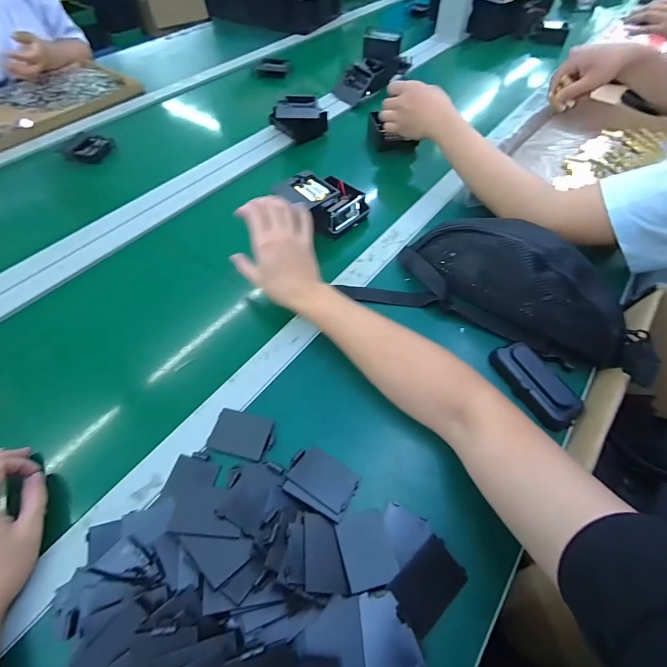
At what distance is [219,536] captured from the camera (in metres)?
0.312

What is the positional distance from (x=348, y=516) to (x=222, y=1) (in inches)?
64.63

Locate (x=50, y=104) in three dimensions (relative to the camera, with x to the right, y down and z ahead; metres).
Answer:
(-0.638, -0.517, 0.828)

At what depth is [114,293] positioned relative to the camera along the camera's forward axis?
640mm

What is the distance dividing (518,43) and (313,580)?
1544 millimetres

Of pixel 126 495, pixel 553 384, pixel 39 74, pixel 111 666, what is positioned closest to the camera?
pixel 111 666

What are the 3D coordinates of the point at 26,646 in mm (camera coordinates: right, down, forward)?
(-241, 246, 288)

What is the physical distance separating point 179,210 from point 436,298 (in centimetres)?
46.9

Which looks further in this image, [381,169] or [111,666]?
[381,169]

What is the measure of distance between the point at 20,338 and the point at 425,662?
61.5 centimetres

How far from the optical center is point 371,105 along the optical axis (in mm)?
802

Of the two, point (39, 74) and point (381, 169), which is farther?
point (39, 74)

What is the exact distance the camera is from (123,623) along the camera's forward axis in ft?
0.888

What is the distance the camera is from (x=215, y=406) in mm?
408

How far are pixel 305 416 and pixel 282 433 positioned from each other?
30mm

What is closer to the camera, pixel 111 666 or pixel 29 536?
pixel 111 666

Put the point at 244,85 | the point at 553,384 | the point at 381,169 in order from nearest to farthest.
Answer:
the point at 553,384 < the point at 381,169 < the point at 244,85

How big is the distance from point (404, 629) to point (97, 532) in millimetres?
269

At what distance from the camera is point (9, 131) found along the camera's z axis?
2.505 feet

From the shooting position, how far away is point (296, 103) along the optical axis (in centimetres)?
73.8

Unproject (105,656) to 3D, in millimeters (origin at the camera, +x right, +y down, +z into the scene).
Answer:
(-166, 235, 267)

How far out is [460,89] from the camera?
122.3 cm

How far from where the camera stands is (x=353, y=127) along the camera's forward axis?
785 millimetres
